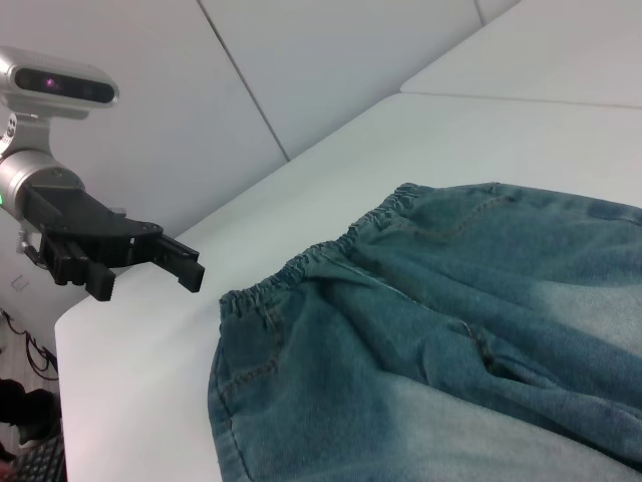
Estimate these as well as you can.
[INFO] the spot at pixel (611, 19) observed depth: 764 millimetres
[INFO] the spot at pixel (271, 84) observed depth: 845 millimetres
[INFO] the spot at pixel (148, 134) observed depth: 804 millimetres
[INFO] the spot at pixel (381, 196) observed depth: 666 millimetres
